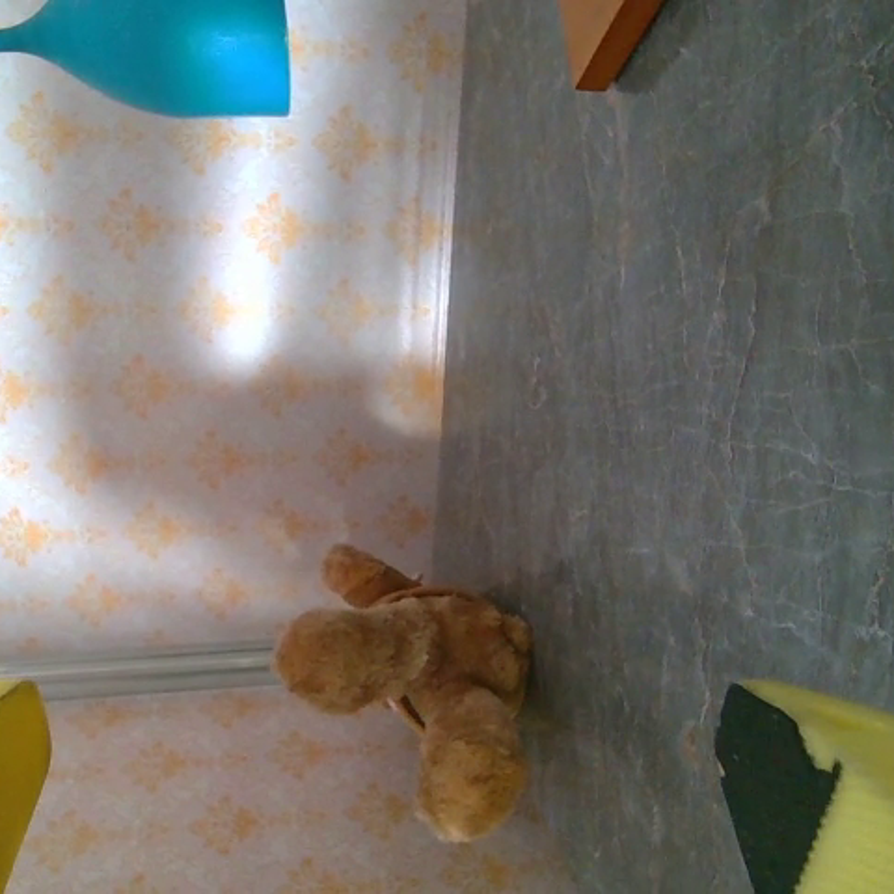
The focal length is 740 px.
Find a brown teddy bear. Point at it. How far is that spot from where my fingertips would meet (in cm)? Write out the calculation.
Where the fingertips would meet: at (370, 719), depth ≈ 9.4 cm
Brown teddy bear: at (434, 652), depth ≈ 47.5 cm
Ahead = object depth − fingertip depth = 47.5 − 9.4 = 38.1 cm
Right of the fingertips ≈ 4.6 cm
Down from the fingertips ≈ 9.8 cm
Straight-line distance = √(ahead² + right² + down²) = √(38.1² + 4.6² + 9.8²) = 39.6 cm
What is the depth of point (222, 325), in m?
0.662
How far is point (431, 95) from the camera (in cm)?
62.3
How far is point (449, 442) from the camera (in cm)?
69.1
